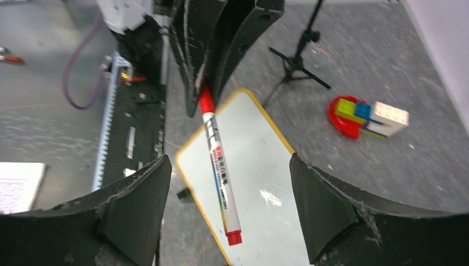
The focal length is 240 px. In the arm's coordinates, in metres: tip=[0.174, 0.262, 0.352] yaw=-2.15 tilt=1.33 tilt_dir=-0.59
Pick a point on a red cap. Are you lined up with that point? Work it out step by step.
Red cap: pixel (233, 235)
Spot straight below the gripper: (229, 171)
Gap right in the image: about 0.004 m
Gap up in the image: about -0.042 m
Image right, in the arm's axes = (cos(yaw), sin(yaw)) = (cos(-2.15), sin(-2.15)) = (-0.547, -0.837)
Image up, in the arm's axes = (-sin(yaw), cos(yaw)) = (0.837, -0.547)
Move = gap right * image right + gap up * image up = 0.004 * (-0.547, -0.837) + (-0.042) * (0.837, -0.547) = (-0.037, 0.020) m
Target = tip + move = (0.174, 0.262) + (-0.037, 0.020) = (0.137, 0.282) m
Length of the move = sqrt((-0.037)^2 + 0.020^2) = 0.042 m
Lined up (within 0.02 m)? 0.042 >= 0.02, so no
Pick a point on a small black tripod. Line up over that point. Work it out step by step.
Small black tripod: pixel (311, 35)
Spot straight below the gripper: (229, 171)
Gap right in the image: about 0.156 m
Gap up in the image: about 0.311 m
Image right, in the arm's axes = (cos(yaw), sin(yaw)) = (cos(-2.15), sin(-2.15)) = (-0.547, -0.837)
Image up, in the arm's axes = (-sin(yaw), cos(yaw)) = (0.837, -0.547)
Move = gap right * image right + gap up * image up = 0.156 * (-0.547, -0.837) + 0.311 * (0.837, -0.547) = (0.175, -0.301) m
Target = tip + move = (0.174, 0.262) + (0.175, -0.301) = (0.349, -0.039) m
Length of the move = sqrt(0.175^2 + (-0.301)^2) = 0.348 m
Already lined up (within 0.02 m)? 0.348 >= 0.02, so no
